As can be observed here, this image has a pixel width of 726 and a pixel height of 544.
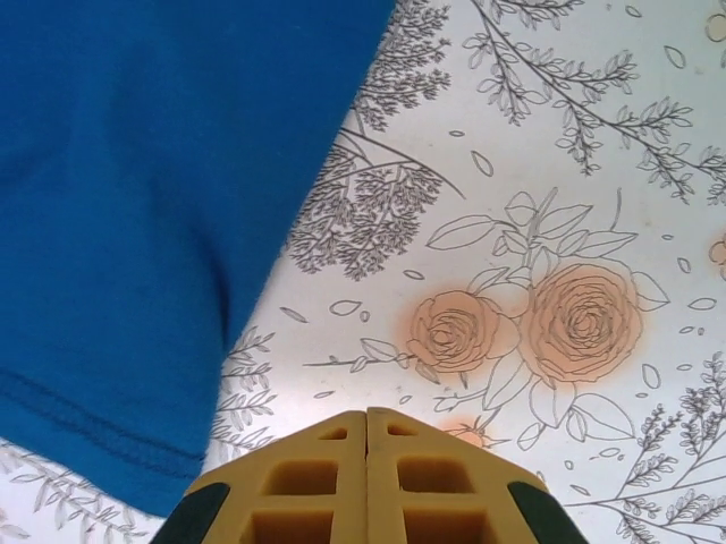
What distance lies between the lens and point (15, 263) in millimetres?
121

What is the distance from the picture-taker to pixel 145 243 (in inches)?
4.81

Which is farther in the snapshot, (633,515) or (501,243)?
(633,515)

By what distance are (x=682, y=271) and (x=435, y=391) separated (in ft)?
0.281

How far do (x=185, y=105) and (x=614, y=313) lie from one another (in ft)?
0.456

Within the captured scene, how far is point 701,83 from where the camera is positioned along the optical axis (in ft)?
0.421

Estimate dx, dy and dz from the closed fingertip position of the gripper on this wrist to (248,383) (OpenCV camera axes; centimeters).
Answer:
(-3.5, 0.0, 4.0)

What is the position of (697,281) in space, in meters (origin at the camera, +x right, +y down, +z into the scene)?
(0.105, 0.003, 0.139)

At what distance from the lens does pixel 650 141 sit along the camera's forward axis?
5.13 inches

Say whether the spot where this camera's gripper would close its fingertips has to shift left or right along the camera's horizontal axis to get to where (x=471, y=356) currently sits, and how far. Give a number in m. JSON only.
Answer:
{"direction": "right", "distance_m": 0.032}

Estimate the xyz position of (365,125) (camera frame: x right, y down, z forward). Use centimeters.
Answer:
(0.0, -4.0, 12.3)

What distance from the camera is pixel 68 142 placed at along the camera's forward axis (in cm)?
11.7

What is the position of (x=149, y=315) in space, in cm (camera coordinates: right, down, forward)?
(-6.1, 1.3, 12.6)

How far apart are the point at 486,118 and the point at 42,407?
15.2 cm

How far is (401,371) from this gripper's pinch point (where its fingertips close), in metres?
0.045

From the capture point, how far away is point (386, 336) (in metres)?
0.134

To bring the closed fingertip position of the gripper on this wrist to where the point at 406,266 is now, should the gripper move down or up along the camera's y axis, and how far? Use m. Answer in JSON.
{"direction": "up", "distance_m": 0.035}

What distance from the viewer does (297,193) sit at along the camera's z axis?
0.406 feet

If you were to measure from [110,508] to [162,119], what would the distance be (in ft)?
0.388

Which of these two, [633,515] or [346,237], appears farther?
[633,515]

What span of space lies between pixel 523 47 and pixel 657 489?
0.150 meters

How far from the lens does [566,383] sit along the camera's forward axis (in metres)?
0.142

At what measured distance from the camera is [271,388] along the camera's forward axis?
13.5 centimetres

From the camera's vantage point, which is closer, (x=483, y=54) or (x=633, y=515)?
(x=483, y=54)

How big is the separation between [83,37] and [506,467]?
13.6 cm
